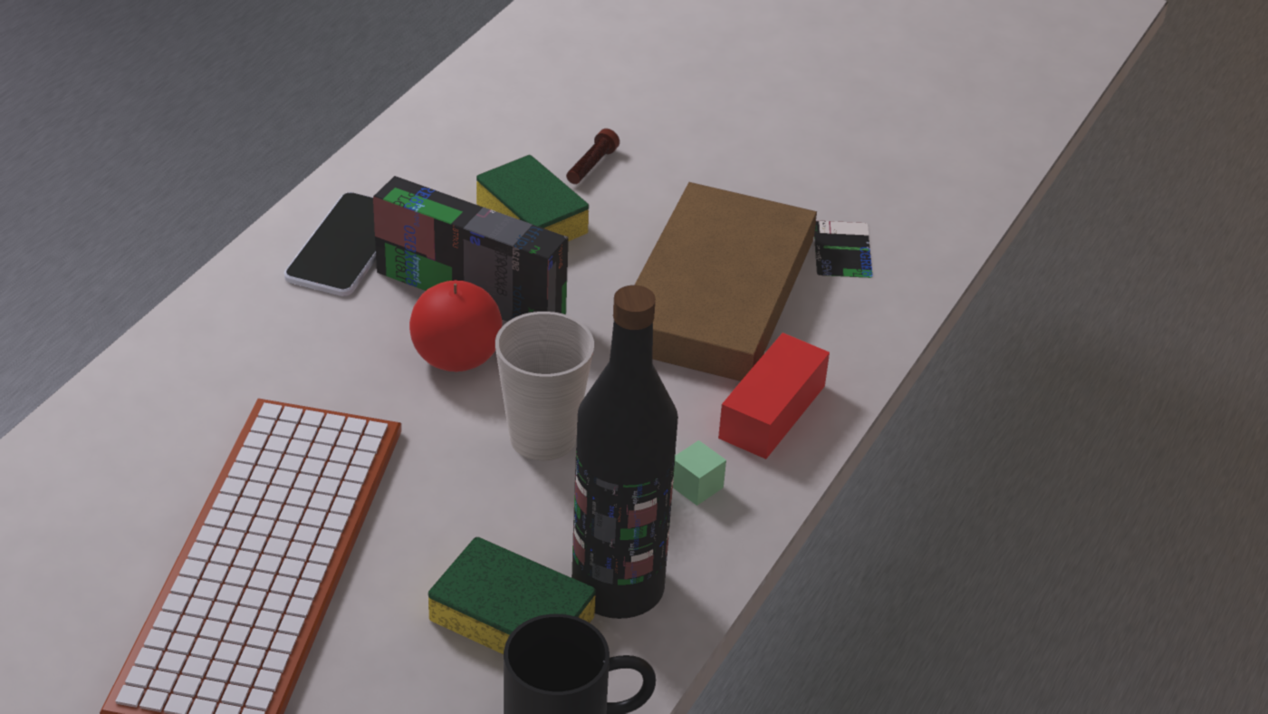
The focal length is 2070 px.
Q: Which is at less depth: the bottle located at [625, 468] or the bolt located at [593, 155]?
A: bottle
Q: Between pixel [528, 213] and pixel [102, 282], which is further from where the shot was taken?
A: pixel [102, 282]
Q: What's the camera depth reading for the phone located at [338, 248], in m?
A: 1.98
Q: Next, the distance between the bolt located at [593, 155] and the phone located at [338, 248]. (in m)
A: 0.29
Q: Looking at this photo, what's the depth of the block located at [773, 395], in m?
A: 1.80
